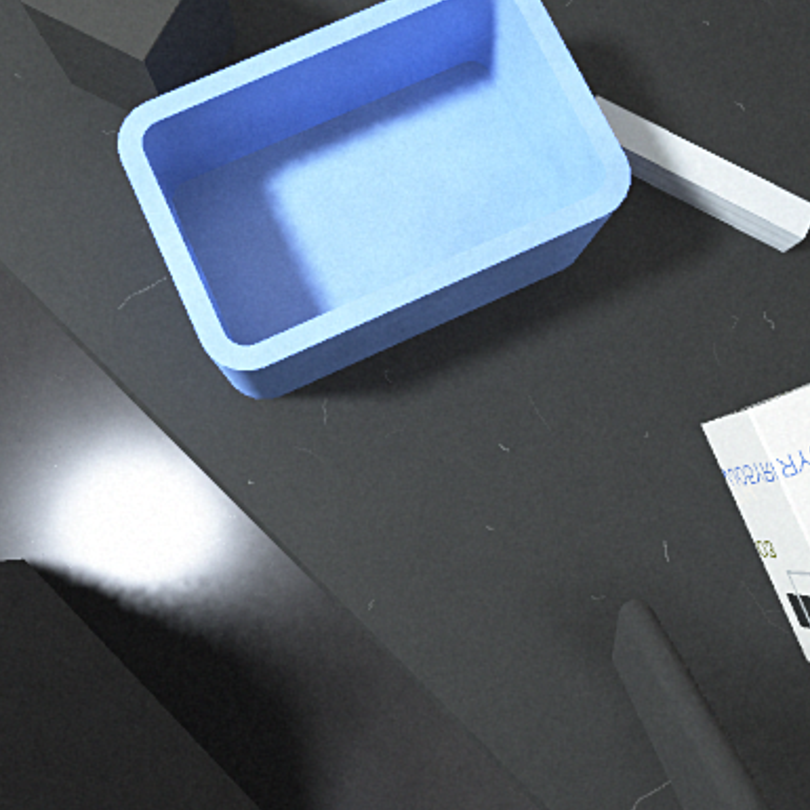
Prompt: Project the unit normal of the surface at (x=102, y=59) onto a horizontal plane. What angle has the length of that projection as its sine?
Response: 90°.

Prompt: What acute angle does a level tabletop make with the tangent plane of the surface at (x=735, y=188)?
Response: 1°.

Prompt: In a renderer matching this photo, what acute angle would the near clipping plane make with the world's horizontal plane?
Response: 10°.

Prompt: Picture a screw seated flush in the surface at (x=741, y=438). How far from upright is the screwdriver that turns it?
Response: 90°.

